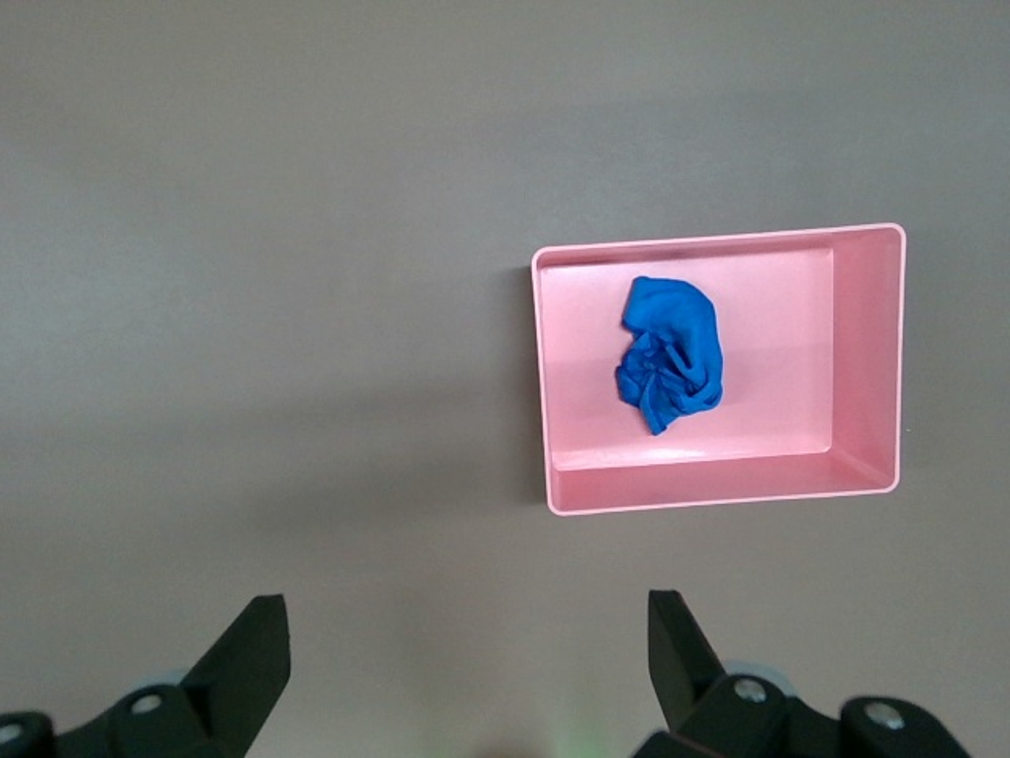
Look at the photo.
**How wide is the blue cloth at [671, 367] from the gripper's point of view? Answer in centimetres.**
About 9.1 centimetres

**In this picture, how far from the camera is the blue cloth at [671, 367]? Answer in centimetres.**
About 59.8 centimetres

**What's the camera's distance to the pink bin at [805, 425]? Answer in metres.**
About 0.638 metres

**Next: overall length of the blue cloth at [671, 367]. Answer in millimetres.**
About 143 millimetres

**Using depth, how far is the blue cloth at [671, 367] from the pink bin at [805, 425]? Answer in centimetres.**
About 16.9 centimetres

